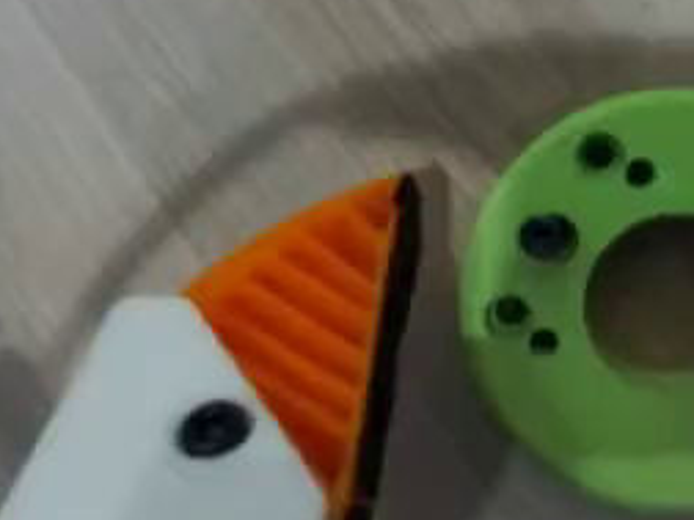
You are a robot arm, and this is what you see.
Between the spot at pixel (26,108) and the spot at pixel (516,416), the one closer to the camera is the spot at pixel (516,416).
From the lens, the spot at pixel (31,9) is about 23.5 cm away.
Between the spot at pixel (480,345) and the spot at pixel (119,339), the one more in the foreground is the spot at pixel (119,339).
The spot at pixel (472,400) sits 22.8 cm from the camera.
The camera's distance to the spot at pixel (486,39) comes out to 21.6 cm.
